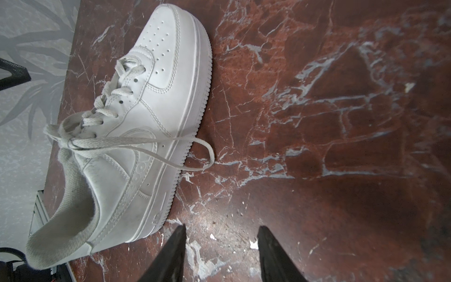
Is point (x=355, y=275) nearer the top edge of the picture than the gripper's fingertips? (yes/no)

no

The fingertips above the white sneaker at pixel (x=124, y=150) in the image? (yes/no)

no

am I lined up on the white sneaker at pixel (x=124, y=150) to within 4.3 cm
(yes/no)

no

